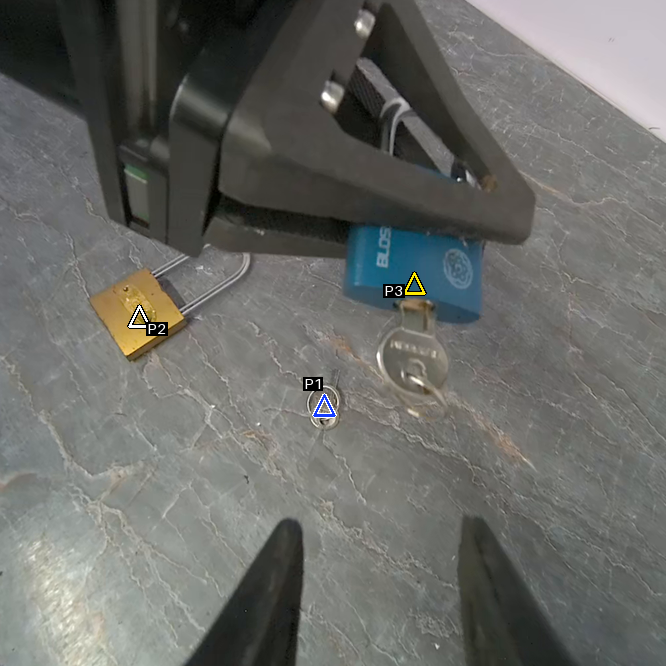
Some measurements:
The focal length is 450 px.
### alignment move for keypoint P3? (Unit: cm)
right 1.0; up 4.0

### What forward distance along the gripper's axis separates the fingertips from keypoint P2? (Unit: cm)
21.7

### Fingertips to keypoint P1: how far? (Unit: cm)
22.7

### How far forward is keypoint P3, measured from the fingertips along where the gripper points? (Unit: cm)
3.6

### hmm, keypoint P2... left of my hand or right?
left

